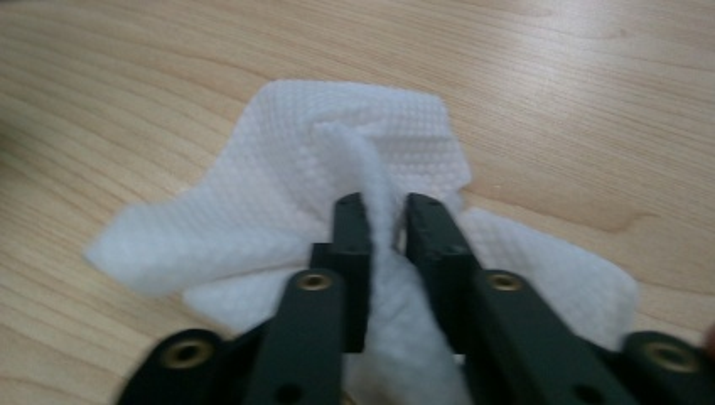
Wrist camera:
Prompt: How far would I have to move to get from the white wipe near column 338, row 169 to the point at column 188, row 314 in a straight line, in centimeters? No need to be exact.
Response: 5 centimeters

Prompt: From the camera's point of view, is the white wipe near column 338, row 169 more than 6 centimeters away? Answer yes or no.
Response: yes

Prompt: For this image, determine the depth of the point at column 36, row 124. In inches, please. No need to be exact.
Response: 5 inches

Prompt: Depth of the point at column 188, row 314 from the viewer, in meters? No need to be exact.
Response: 0.09 meters

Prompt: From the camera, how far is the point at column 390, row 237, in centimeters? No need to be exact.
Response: 9 centimeters

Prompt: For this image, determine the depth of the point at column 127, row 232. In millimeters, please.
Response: 91 millimeters

